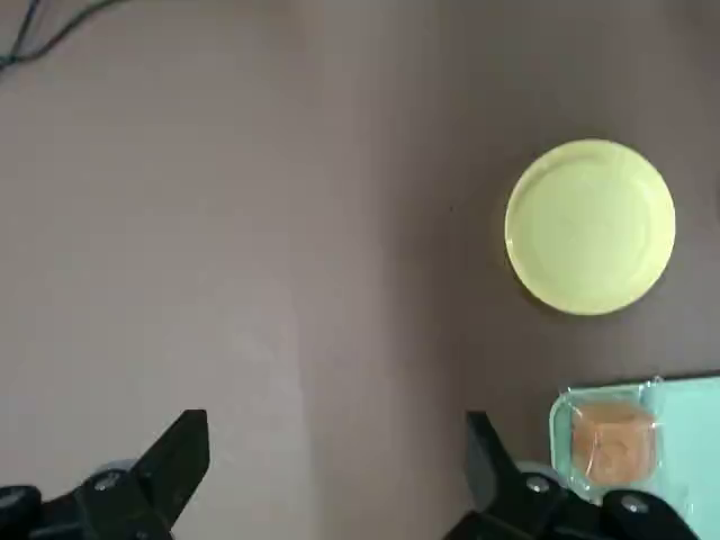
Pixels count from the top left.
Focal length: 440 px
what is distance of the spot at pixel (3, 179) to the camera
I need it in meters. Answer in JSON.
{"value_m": 0.476}

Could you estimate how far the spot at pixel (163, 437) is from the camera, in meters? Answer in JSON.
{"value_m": 0.120}

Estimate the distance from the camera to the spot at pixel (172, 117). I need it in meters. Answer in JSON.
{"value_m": 0.474}

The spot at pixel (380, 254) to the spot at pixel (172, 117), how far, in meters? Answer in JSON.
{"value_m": 0.273}

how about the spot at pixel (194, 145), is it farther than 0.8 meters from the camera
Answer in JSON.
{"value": false}

